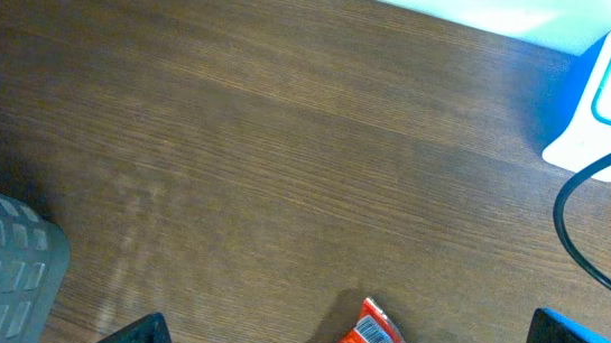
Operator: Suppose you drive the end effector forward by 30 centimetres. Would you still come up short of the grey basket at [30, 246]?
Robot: No
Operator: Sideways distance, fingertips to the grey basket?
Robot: Left: 25 centimetres
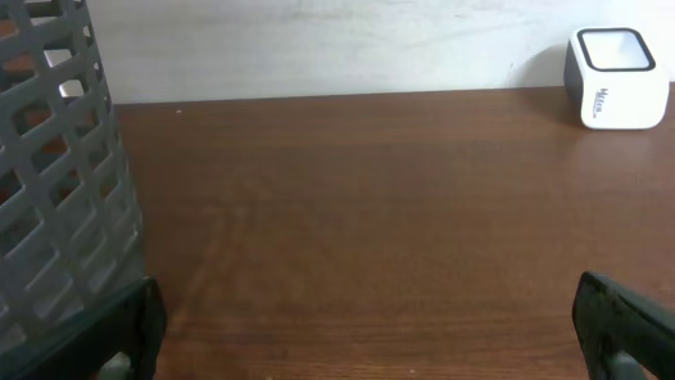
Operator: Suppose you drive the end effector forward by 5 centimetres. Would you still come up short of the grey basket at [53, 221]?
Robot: Yes
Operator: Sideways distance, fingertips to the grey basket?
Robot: Left: 18 centimetres
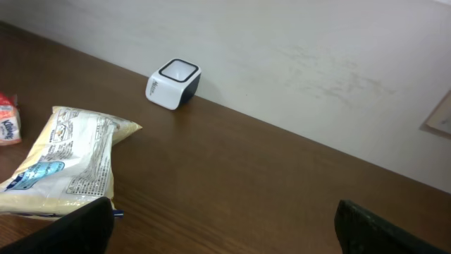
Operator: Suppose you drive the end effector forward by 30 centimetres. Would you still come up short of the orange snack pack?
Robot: No
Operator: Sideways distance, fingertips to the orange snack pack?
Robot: Left: 29 centimetres
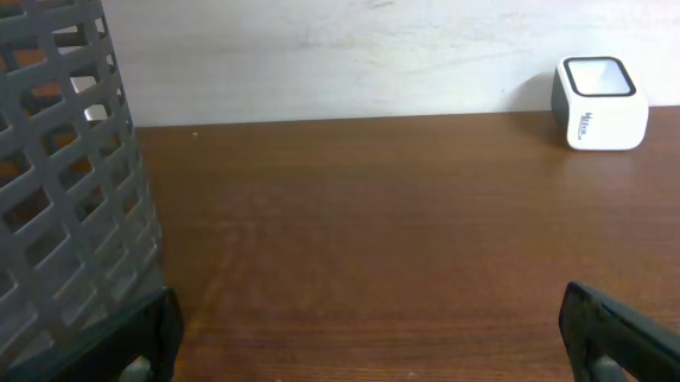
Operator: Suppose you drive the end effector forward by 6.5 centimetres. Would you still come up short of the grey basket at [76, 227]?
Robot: Yes
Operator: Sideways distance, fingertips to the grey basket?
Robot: Left: 18 centimetres
